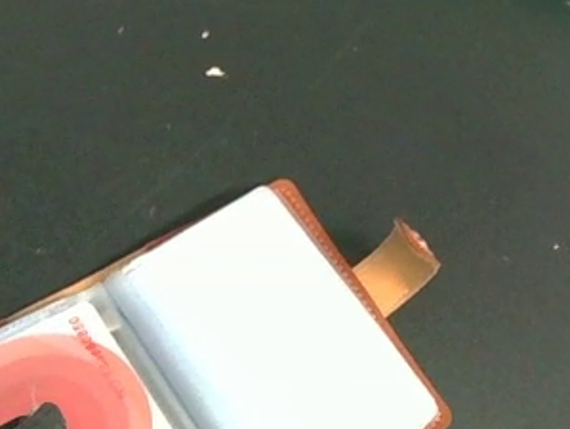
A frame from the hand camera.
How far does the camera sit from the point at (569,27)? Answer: 38.5 cm or so.
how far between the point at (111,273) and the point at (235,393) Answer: Looks like 5.3 cm.
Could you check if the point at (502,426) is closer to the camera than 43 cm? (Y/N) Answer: Y.
